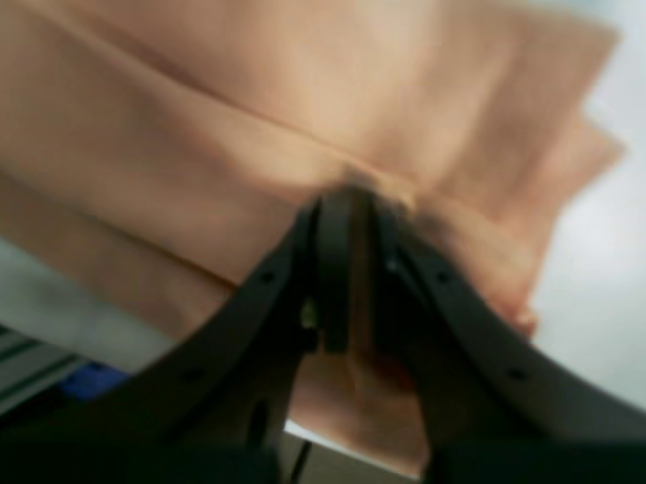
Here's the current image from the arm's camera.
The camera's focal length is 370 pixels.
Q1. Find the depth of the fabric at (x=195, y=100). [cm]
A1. 11.4 centimeters.

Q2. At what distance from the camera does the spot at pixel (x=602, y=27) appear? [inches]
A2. 4.3 inches.

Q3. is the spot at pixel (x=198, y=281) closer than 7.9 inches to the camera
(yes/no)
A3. Yes.

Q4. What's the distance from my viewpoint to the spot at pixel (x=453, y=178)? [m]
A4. 0.111 meters.

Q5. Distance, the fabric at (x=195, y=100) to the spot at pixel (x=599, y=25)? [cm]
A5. 12.9 centimeters.

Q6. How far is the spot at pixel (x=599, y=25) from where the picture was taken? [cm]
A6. 11.0 centimeters.

